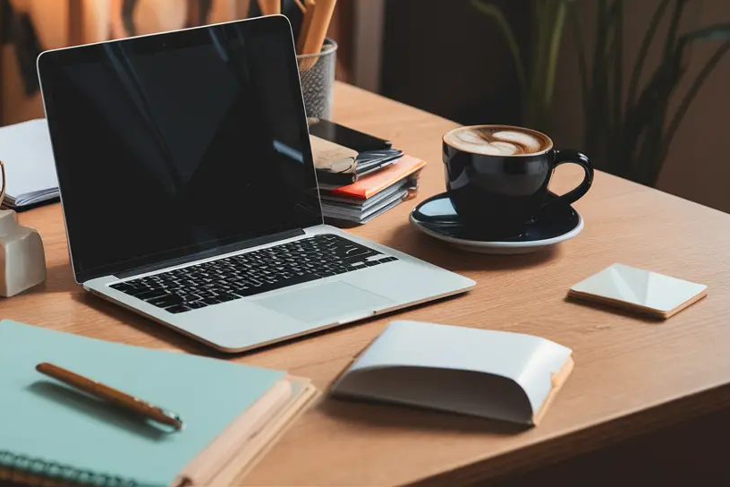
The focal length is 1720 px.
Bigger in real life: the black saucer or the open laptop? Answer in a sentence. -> Taking the black saucer and the open laptop at their real sizes, the bigger is the open laptop.
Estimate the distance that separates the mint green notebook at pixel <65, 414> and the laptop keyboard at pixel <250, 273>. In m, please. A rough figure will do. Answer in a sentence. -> The mint green notebook at pixel <65, 414> and the laptop keyboard at pixel <250, 273> are 0.3 meters apart.
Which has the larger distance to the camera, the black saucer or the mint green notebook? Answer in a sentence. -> In this photo, of the black saucer and the mint green notebook, the more distant one is the black saucer.
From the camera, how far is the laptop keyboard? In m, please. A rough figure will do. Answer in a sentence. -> Seen from the camera, the laptop keyboard lies at a depth of 1.3 meters.
